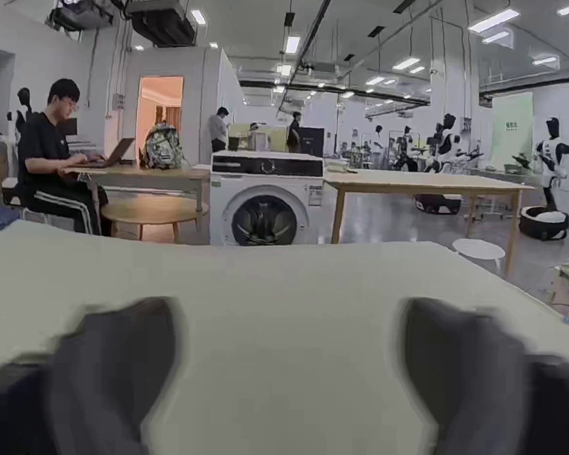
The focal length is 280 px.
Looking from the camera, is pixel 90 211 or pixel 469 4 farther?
pixel 469 4

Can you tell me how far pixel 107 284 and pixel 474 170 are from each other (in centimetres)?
481.5

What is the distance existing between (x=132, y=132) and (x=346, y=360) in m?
6.853

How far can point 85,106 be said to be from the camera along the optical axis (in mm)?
4673

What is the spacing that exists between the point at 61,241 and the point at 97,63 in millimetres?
6092

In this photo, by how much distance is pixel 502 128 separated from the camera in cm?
377.2

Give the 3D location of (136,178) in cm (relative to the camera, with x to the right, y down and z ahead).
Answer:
(-84.8, -24.9, 142.9)

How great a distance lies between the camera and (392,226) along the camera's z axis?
11.772ft

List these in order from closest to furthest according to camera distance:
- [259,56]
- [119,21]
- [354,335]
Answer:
1. [354,335]
2. [119,21]
3. [259,56]

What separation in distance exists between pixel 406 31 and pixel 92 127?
27.542 ft

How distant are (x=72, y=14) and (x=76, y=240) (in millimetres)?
5761

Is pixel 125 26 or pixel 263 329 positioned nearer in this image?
pixel 263 329

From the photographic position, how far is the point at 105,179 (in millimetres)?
1444

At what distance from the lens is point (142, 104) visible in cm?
579.0

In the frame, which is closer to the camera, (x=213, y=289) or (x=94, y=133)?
(x=213, y=289)

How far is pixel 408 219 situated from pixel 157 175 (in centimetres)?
358.1

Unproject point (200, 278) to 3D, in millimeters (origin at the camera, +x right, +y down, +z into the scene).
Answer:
(-222, 139, 716)

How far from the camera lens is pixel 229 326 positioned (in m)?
0.538

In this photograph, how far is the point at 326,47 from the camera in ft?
23.199

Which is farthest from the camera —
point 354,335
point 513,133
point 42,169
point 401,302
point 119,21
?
point 119,21

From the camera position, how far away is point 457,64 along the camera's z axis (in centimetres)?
496.5

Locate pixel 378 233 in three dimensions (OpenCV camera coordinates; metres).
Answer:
(1.156, 0.100, 3.312)

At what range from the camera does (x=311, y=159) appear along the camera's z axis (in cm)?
139.5
